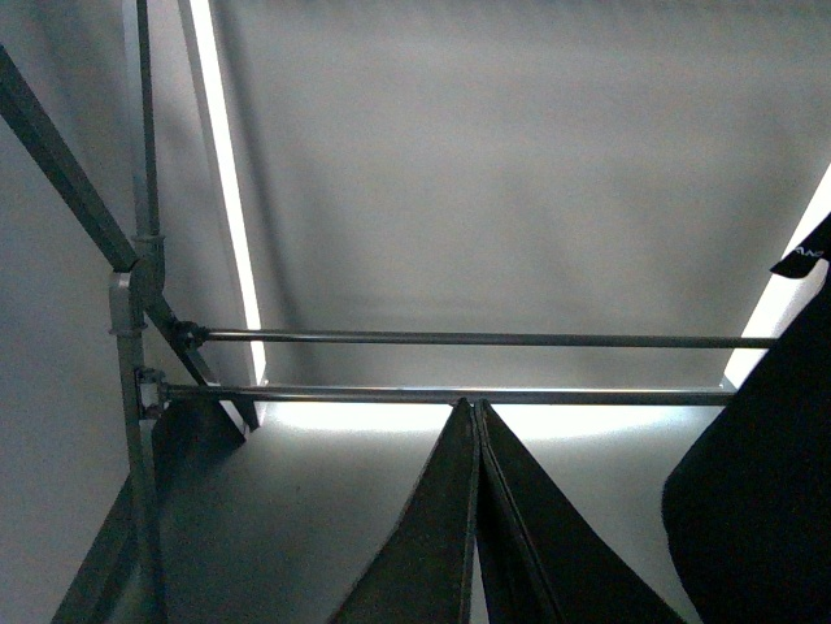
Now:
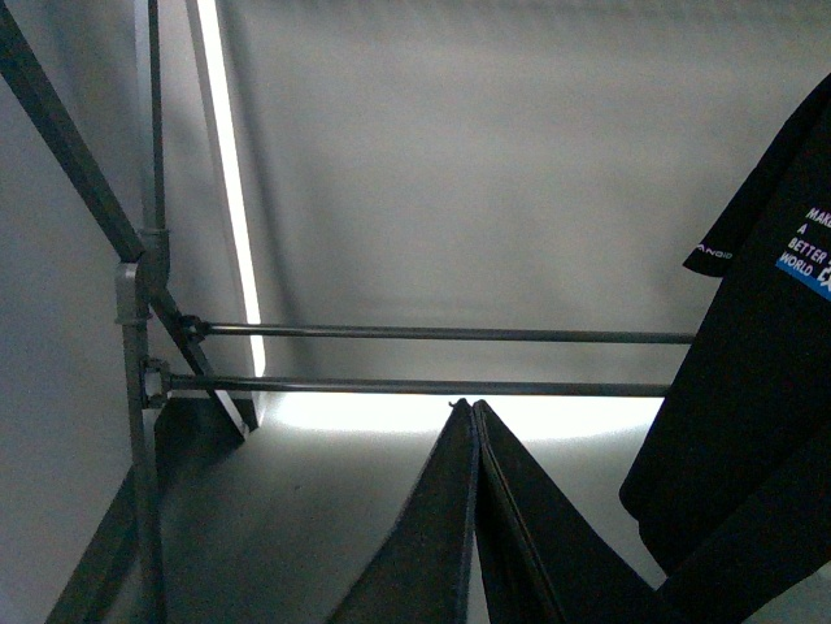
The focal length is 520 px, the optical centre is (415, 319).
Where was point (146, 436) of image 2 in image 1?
[143, 445]
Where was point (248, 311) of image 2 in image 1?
[248, 315]
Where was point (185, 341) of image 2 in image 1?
[182, 347]
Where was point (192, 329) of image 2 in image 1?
[190, 335]
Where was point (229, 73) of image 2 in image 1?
[223, 71]
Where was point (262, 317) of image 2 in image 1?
[262, 322]
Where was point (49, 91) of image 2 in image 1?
[29, 101]
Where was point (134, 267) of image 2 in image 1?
[127, 276]
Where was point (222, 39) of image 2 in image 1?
[216, 36]
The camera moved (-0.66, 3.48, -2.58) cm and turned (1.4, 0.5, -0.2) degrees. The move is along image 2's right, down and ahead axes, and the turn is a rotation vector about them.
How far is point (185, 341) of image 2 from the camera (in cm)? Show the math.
In image 1: (182, 347)
Lens distortion: small
With the camera's turn undone = (182, 347) rotated by (-1.4, -0.5, 0.2) degrees = (176, 359)
Shift in y = 359 - 341 = 18 px
Pixels from centre = 359 - 319 = 40 px
Depth = (focal length · move down - pixels from centre · move ahead) / shift = (520 · 3.48 - 40 · (-2.58)) / 18 = (1809.6 - (-103.2)) / 18 = 1912.8 / 18 = 106.3 cm
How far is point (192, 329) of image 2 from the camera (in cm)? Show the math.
In image 1: (190, 335)
Lens distortion: small
With the camera's turn undone = (190, 335) rotated by (-1.4, -0.5, 0.2) degrees = (184, 347)
Shift in y = 347 - 329 = 18 px
Pixels from centre = 347 - 319 = 28 px
Depth = (focal length · move down - pixels from centre · move ahead) / shift = (520 · 3.48 - 28 · (-2.58)) / 18 = (1809.6 - (-72.24)) / 18 = 1881.84 / 18 = 104.5 cm
